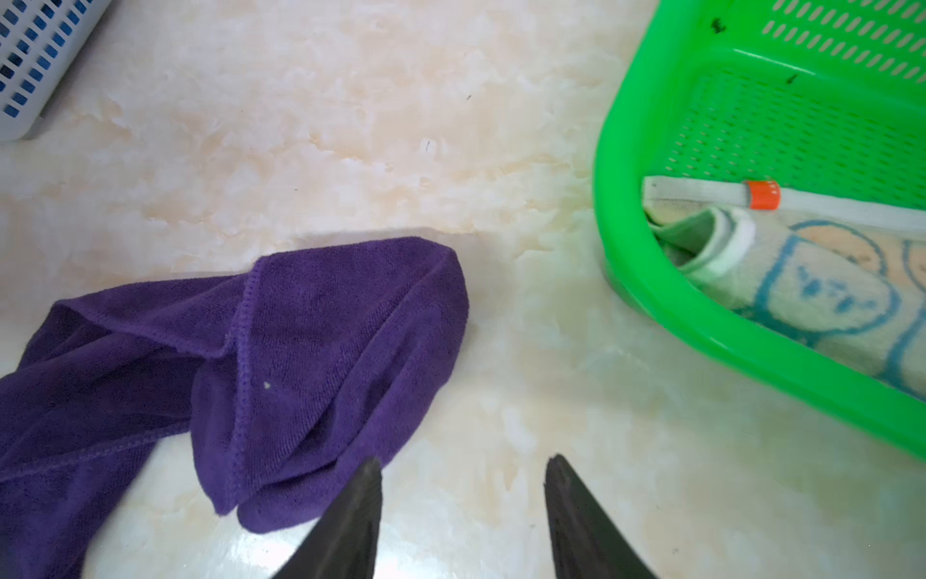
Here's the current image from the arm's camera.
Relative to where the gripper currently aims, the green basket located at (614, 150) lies 2 inches to the right and 3 inches up.
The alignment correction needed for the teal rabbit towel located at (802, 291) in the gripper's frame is 5 inches to the right and 1 inch up.
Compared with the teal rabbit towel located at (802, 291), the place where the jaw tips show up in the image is lower.
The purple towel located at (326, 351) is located 4 inches from the end effector's fingertips.
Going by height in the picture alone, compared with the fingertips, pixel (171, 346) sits higher.
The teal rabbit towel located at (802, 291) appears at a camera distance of 5 inches.
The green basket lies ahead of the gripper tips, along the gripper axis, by 3 inches.
